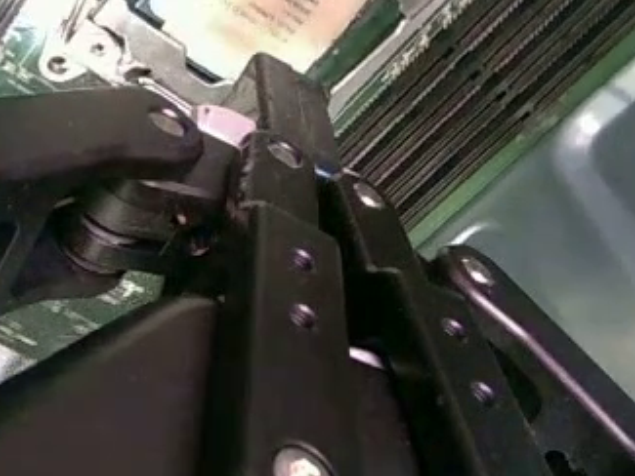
> What's the camera's distance to the spot at pixel (456,108)? Report lengths in mm.
Its depth is about 214 millimeters.
> I'd like the distance from the camera to the spot at pixel (550,45). Report lengths in mm.
Its depth is about 206 millimeters.
> Distance from camera: which is greater, the spot at pixel (395,406) or the spot at pixel (551,207)?
Farther: the spot at pixel (551,207)
> What's the range from the camera to the spot at pixel (550,359)? Report lengths in mm.
About 115 millimeters from the camera.
> What's the depth of the spot at pixel (370,276) in this frame? Report lengths in mm.
That's 111 millimeters.
> What's the z-distance of the spot at pixel (196,344) from the camera? Report lengths in mm.
Depth: 84 millimeters.
